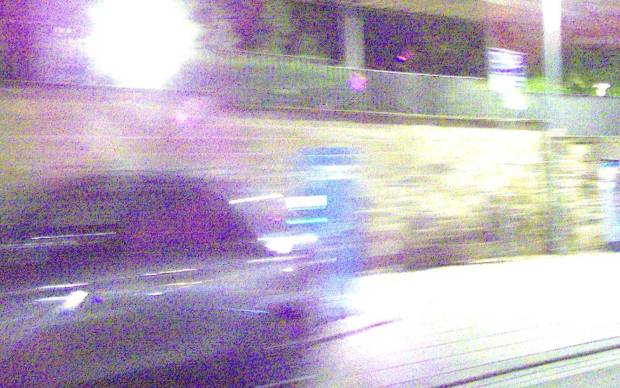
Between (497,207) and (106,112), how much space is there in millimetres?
7899

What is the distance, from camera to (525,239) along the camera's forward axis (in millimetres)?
12847

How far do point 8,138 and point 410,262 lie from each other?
21.5 feet

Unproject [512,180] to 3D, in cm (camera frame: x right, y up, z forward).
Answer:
(390, 26, 1267)

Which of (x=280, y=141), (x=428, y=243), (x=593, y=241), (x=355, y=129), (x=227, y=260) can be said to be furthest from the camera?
(x=593, y=241)

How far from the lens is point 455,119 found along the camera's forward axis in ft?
38.8

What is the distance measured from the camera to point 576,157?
14028 millimetres

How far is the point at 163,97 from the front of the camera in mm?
7975

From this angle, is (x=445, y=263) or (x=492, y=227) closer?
(x=445, y=263)

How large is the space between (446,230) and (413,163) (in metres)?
1.34

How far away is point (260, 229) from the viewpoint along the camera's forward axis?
14.9 feet

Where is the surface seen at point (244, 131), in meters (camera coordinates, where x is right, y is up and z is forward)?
(-0.94, 0.85, 8.77)

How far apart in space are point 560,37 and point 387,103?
18.0 meters

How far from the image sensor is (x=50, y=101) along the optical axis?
705cm

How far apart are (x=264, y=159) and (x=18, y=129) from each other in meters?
3.45

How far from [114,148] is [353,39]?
763cm

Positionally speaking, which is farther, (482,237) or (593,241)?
(593,241)

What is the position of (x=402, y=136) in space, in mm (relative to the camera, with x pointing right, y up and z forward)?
(1560, 960, 10906)

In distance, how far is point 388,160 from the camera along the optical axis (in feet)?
35.0

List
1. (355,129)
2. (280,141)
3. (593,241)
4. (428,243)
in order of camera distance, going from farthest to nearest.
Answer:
(593,241)
(428,243)
(355,129)
(280,141)

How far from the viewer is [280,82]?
10.3 metres

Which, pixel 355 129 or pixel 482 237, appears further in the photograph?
pixel 482 237

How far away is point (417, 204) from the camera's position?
36.1ft
